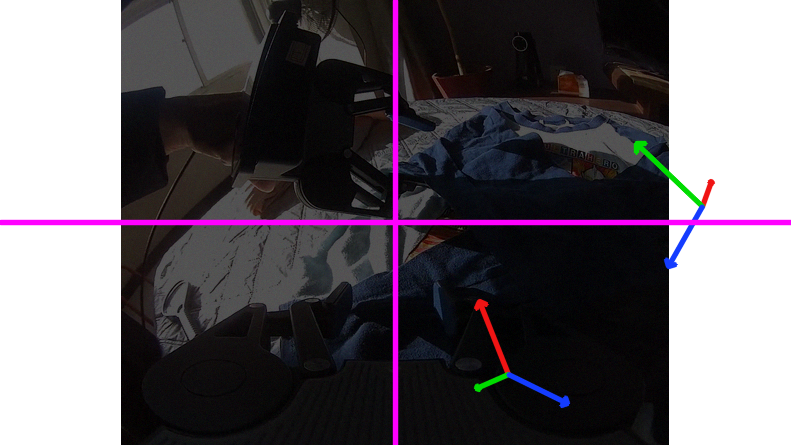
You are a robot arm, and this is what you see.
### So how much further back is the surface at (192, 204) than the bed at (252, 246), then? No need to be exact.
145 cm

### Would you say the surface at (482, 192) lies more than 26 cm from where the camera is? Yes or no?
No

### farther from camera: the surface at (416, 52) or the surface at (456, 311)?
The surface at (416, 52)

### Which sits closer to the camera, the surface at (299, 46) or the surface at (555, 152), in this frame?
The surface at (299, 46)

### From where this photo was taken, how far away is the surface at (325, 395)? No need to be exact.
5 cm

